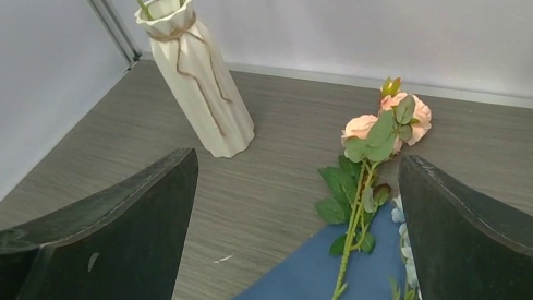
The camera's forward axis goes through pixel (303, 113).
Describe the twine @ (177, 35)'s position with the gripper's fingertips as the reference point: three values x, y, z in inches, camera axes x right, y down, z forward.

(-5.7, -4.3, 13.6)

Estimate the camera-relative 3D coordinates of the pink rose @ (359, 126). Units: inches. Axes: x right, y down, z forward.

(2.8, 0.6, 21.7)

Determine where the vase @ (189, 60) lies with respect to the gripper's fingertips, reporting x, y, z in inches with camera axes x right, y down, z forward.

(-5.3, -3.2, 14.3)

